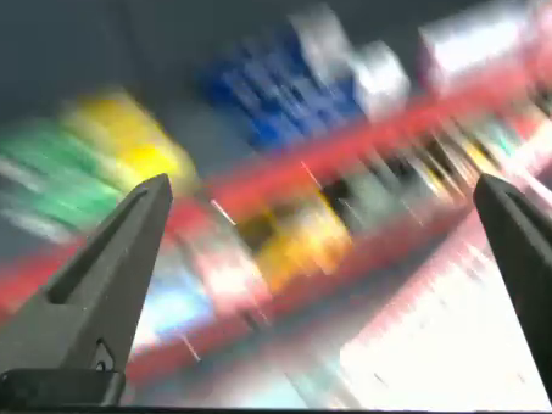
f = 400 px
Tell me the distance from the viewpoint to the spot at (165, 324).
Approximately 31.5 inches.

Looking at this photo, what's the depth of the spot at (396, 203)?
Approximately 37.1 inches.

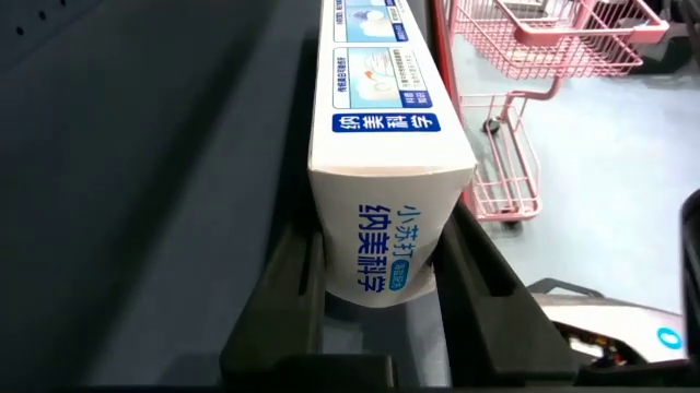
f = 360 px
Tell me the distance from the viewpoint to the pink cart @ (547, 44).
Approximately 28.1 inches.

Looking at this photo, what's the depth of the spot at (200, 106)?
Approximately 9.2 inches.

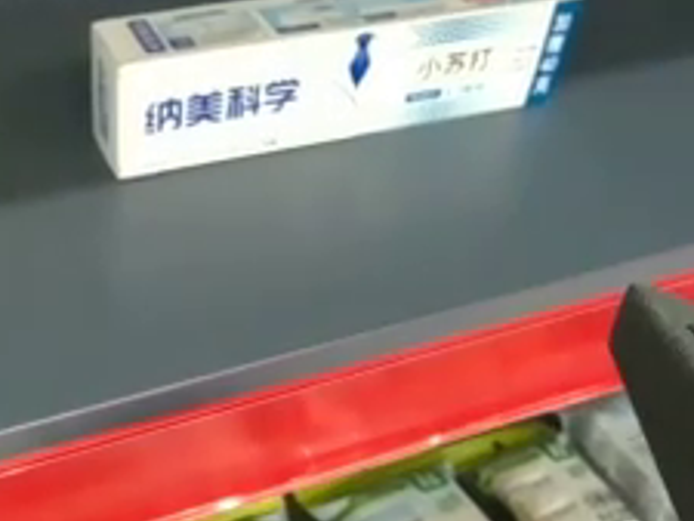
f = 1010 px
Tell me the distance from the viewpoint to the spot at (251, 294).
Approximately 15.0 inches.

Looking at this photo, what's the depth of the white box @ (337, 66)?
Approximately 17.8 inches.

